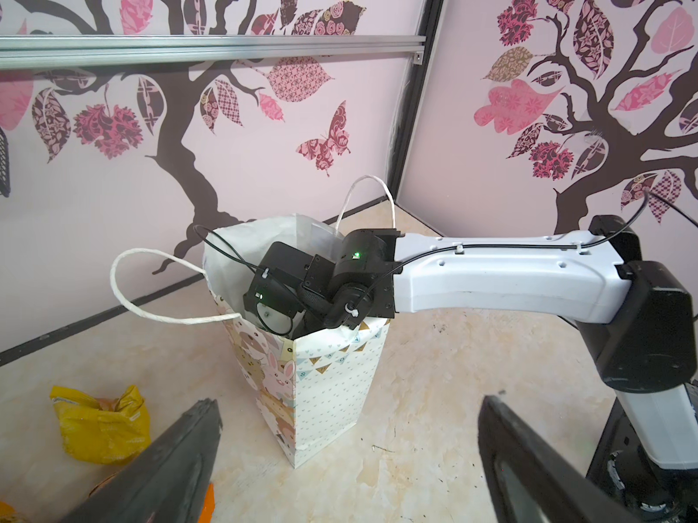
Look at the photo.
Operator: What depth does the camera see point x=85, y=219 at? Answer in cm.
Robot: about 49.2 cm
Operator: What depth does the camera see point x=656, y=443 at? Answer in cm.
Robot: about 32.8 cm
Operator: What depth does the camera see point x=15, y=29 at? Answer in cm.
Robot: about 33.5 cm
